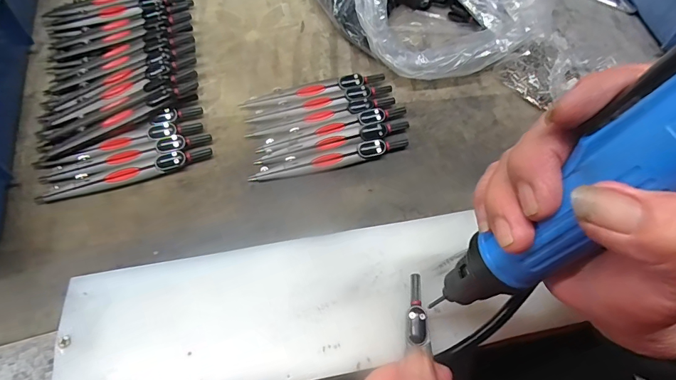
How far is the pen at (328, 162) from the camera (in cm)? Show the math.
Edges: (250, 182), (407, 140)
Physical span across the view ≈ 13.3 cm
Span in pixels = √((407 − 250)² + (182 − 140)²) = 163 px
Focal length ≈ 400 px
Depth = focal length × physical span / span in pixels = 400 × 13.3 / 163 = 32.6 cm
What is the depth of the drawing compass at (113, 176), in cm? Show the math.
Edges: (35, 201), (212, 152)
Physical span across the view ≈ 14.4 cm
Span in pixels = √((212 − 35)² + (201 − 152)²) = 184 px
Depth = focal length × physical span / span in pixels = 400 × 14.4 / 184 = 31.3 cm
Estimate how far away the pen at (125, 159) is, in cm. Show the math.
Edges: (41, 180), (210, 135)
Physical span across the view ≈ 13.9 cm
Span in pixels = √((210 − 41)² + (180 − 135)²) = 175 px
Depth = focal length × physical span / span in pixels = 400 × 13.9 / 175 = 31.8 cm
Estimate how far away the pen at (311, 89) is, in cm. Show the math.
Edges: (239, 106), (383, 74)
Physical span across the view ≈ 13.5 cm
Span in pixels = √((383 − 239)² + (106 − 74)²) = 148 px
Depth = focal length × physical span / span in pixels = 400 × 13.5 / 148 = 36.5 cm
